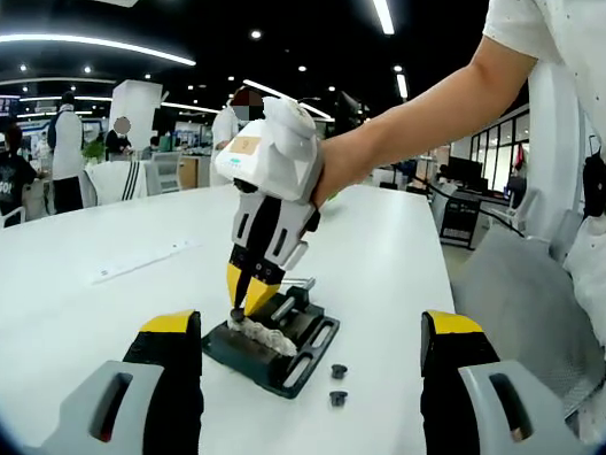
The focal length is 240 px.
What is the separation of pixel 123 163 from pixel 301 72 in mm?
4925

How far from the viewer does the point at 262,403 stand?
0.20m

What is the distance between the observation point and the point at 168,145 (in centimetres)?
358.5

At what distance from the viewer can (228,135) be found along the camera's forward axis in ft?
5.21

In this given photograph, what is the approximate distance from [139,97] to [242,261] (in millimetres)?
6464

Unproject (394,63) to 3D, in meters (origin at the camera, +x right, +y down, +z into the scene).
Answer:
(1.717, -3.040, 3.565)

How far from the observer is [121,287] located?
0.34 m

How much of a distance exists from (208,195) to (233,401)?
1.06 meters

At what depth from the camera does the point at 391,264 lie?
1.801ft

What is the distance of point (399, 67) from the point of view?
3.65 meters

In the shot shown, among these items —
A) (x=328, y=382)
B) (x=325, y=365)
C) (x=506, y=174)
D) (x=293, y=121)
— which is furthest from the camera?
(x=506, y=174)

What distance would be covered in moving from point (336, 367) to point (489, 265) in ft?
1.12

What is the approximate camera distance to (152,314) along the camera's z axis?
297mm

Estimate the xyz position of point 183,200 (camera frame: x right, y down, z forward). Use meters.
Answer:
(-0.541, -0.114, 0.996)

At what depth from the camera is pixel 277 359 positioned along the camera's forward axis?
222 mm

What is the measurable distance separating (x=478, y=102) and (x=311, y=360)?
35.7 centimetres

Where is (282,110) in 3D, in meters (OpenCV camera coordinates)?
(-0.014, -0.081, 0.155)

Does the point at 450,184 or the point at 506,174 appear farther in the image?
the point at 506,174

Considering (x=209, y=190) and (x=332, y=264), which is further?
(x=209, y=190)

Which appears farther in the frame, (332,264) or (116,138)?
(116,138)

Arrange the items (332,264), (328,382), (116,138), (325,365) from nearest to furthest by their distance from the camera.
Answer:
(328,382), (325,365), (332,264), (116,138)

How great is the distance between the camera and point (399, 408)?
0.19 m

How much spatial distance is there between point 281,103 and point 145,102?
649.4cm
